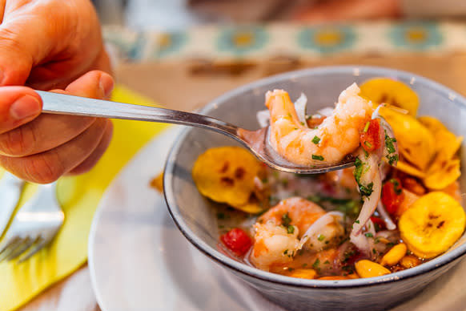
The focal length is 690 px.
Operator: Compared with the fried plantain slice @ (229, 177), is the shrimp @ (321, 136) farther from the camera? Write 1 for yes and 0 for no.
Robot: 0
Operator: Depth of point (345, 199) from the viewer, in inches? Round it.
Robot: 14 inches
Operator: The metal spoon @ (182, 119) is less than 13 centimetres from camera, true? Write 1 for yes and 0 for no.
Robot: 0
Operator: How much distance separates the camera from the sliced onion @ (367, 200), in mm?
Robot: 294 millimetres
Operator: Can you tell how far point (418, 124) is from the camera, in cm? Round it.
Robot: 33 centimetres
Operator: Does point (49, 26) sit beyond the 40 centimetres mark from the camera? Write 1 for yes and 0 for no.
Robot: 0
